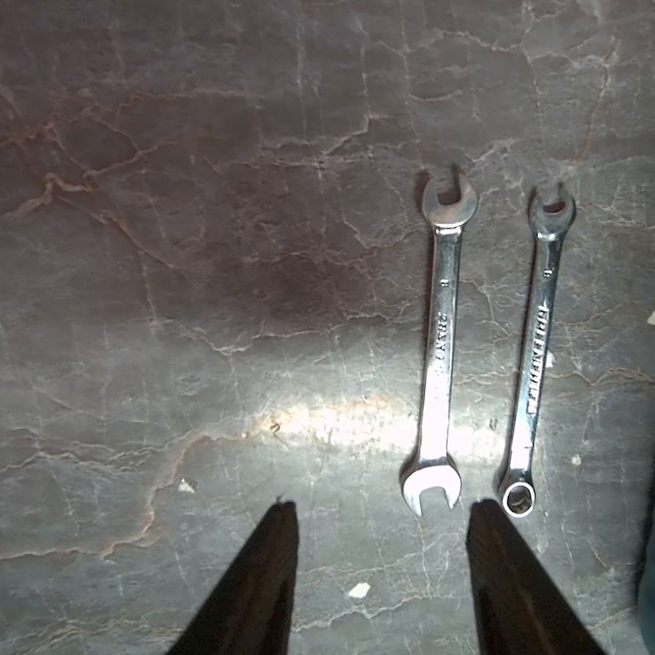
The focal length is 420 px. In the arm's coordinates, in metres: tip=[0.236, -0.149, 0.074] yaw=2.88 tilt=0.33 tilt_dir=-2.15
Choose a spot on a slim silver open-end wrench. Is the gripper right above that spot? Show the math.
Slim silver open-end wrench: pixel (427, 472)
Spot straight below the gripper: (366, 397)
Gap right in the image ≈ 0.023 m
Gap up in the image ≈ -0.028 m
Image right, in the arm's axes = (cos(yaw), sin(yaw)) = (cos(2.88), sin(2.88)) = (-0.966, 0.259)
Image up, in the arm's axes = (-sin(yaw), cos(yaw)) = (-0.259, -0.966)
Move = gap right * image right + gap up * image up = 0.023 * (-0.966, 0.259) + (-0.028) * (-0.259, -0.966) = (-0.015, 0.033) m
Goal = tip + move = (0.236, -0.149) + (-0.015, 0.033) = (0.221, -0.116) m
Distance to move = sqrt((-0.015)^2 + 0.033^2) = 0.036 m
Lined up (within 0.02 m)? 0.036 >= 0.02, so no
